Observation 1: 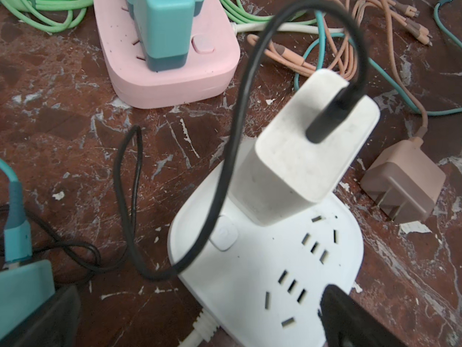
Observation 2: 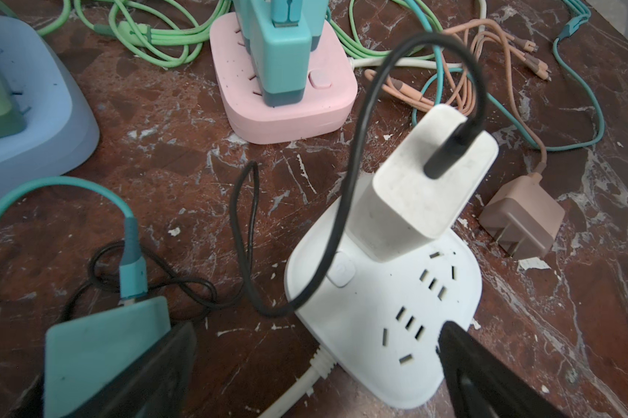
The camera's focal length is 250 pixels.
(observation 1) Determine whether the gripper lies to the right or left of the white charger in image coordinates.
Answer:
Left
